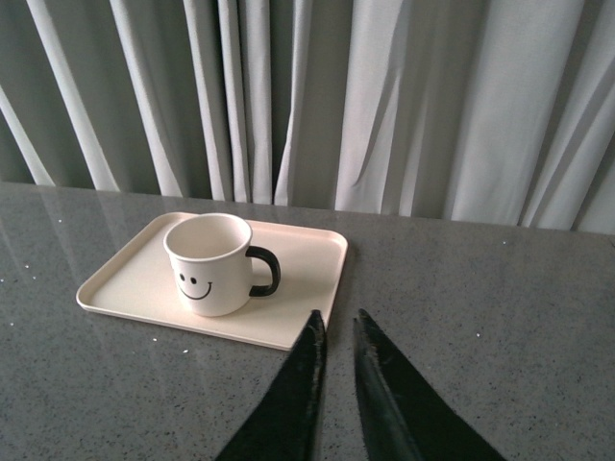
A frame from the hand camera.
Prompt: How much distance separates the camera from the mug?
Response: 46.8cm

Prompt: The gripper must shift which way to line up with the mug, left or right?
Response: left

